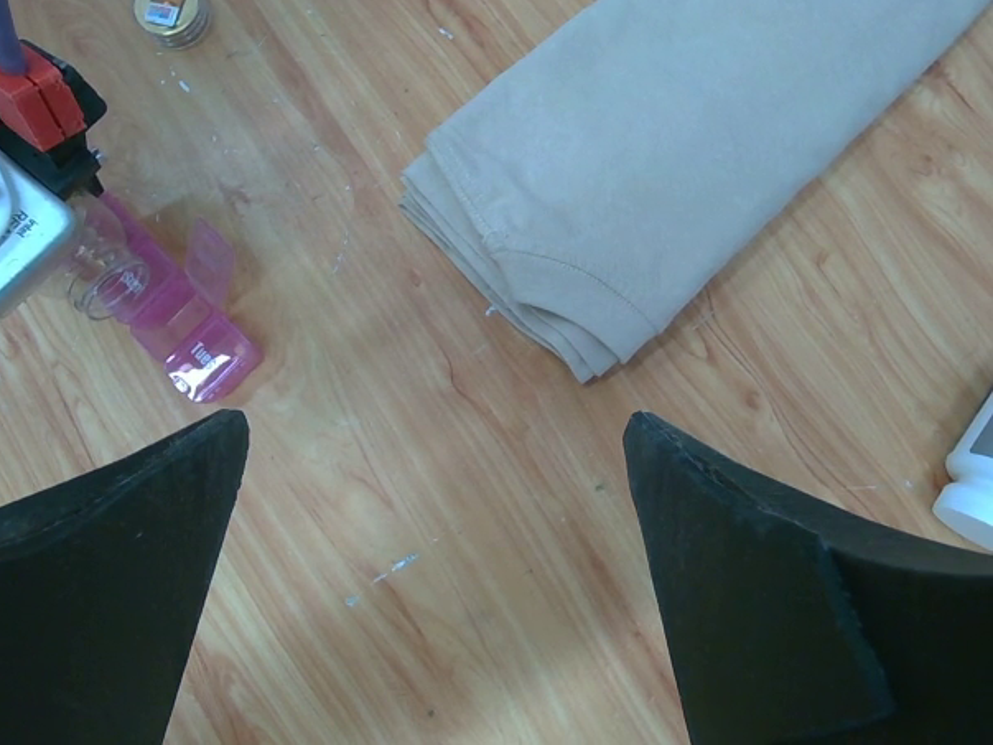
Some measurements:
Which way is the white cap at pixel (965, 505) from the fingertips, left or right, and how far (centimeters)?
23.1 cm right
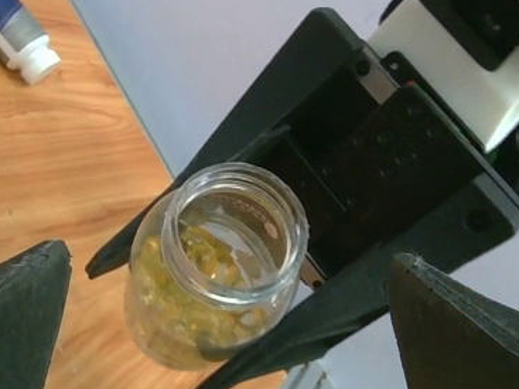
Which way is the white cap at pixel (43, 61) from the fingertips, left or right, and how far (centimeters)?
18.7 cm left
